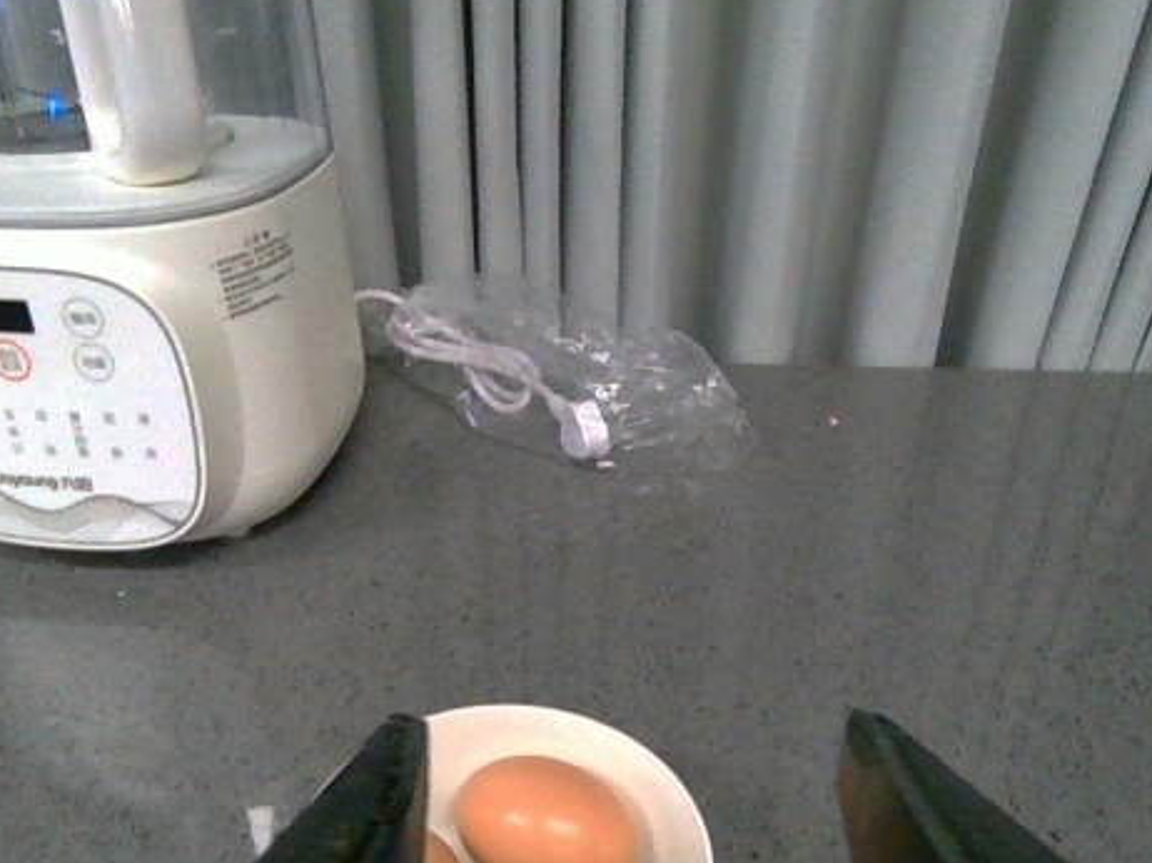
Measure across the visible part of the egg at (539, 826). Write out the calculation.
True size ≈ 5.3 cm
Endpoints: (460, 826), (632, 826)
Size in the image = 632 − 460 = 172 px
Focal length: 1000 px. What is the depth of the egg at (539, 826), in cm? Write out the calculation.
Depth = focal length × true size ÷ size in the image = 1000 × 5.3 ÷ 172 = 30.8 cm
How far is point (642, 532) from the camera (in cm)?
50.8
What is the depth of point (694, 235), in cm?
65.7
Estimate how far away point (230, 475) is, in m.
0.45
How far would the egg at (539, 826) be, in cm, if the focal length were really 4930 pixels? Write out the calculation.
Depth = focal length × true size ÷ size in the image = 4930 × 5.3 ÷ 172 = 151.9 cm
